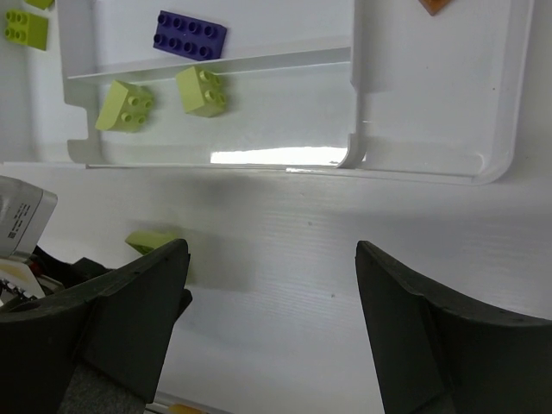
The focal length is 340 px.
Starting from the centre of the picture, which direction leads toward the yellow-green lego located at [127, 107], right or left?
left
If you scatter-plot the objects' pixel coordinates on matplotlib's default y-up axes without inverting them, which of the purple brick located at [196, 39] or the yellow-green lego located at [127, 107] is plotted lower?
the purple brick
Moving your eyes upward from the bottom of the picture, which do you hit first: the yellow-green lego located at [127, 107] or the purple brick located at [196, 39]?
the yellow-green lego
In a 1x2 grid whose cells are indexed by decreasing x, which cell contains the yellow-green lego located at [127, 107], column 0 or column 1?
column 1
